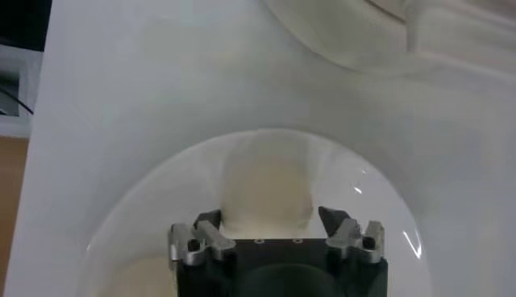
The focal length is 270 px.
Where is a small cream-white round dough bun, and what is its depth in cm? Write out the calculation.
Pixel: (268, 208)
Edges: (222, 200), (310, 198)
Apparent size = sqrt((310 - 222)^2 + (200 - 198)^2) = 88 px
True size: about 7.9 cm
Distance = focal length * true size / apparent size = 270 * 7.9 / 88 = 24.2 cm
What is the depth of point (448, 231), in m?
0.281
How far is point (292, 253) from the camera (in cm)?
14.8
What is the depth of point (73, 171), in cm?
21.5
